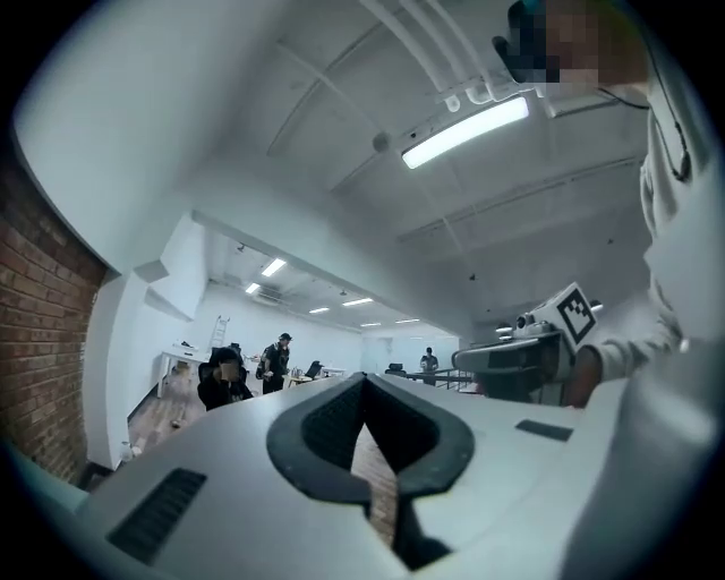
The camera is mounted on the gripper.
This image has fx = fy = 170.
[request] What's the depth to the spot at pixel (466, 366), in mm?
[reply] 183 millimetres
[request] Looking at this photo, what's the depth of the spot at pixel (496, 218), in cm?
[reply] 231.8 centimetres
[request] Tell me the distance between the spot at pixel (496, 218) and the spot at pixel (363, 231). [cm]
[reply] 229.9 centimetres
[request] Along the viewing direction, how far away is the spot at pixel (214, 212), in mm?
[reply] 1140 millimetres
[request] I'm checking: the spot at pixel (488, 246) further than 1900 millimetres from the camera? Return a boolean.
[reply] true
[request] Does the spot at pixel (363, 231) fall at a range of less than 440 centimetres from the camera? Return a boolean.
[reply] true
